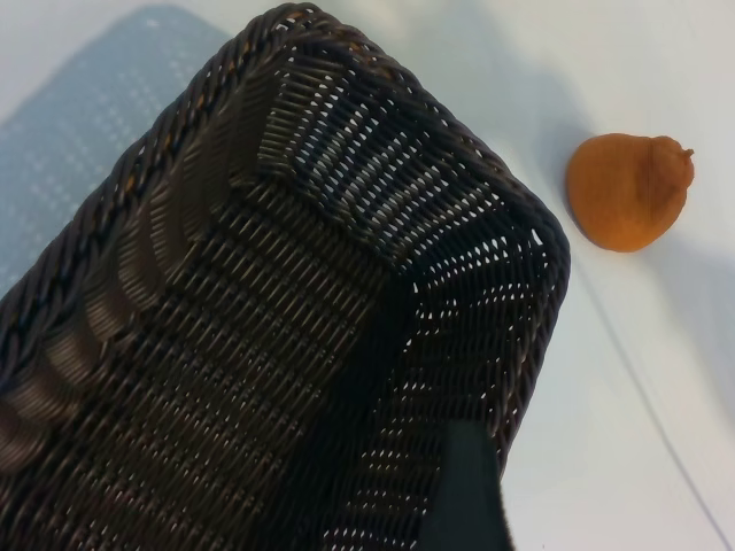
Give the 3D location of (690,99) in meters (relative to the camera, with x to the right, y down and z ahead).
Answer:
(0.236, -0.120, 0.448)

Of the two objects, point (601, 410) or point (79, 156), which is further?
point (601, 410)

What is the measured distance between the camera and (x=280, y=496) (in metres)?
0.27

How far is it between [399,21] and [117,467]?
0.26 metres

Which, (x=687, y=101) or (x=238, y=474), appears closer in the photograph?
(x=238, y=474)

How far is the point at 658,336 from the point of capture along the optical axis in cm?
39.5

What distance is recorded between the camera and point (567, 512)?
1.117 ft

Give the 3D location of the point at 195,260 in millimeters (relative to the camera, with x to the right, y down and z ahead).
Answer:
(-80, 0, 265)

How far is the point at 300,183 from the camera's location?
11.21 inches

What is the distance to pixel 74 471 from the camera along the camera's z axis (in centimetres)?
23.0

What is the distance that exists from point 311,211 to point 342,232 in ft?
0.06

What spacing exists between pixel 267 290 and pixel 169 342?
0.161 feet

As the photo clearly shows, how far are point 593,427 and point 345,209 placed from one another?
204 millimetres

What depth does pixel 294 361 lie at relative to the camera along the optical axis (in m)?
0.28

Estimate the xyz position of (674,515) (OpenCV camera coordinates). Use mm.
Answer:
(190, 162, 380)

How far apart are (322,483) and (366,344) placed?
0.224 feet

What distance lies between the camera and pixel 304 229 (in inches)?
11.49

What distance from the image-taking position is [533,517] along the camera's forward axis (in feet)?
1.08

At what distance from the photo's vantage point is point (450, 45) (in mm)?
348

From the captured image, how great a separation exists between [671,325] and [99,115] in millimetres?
367

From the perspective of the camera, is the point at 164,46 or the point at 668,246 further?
the point at 668,246
